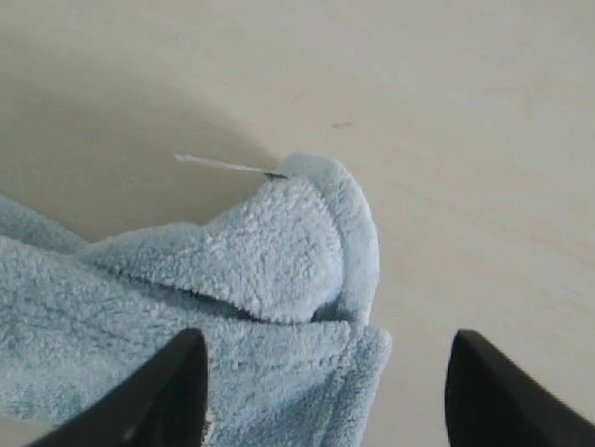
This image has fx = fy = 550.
how far is the light-blue fluffy towel at pixel (246, 312) off the gripper centerline, left or right? Answer in mm. Reply in plain English. Roughly 35 millimeters left.
For alignment with the thin white strip at pixel (218, 164), what lateral step should the arm take? Answer in mm. Reply in plain English. Roughly 54 millimeters left for the thin white strip at pixel (218, 164).
What is the remaining forward travel for the fingers to reach the thin white strip at pixel (218, 164)? Answer in mm. Reply in plain English. I'd say 163 millimeters.
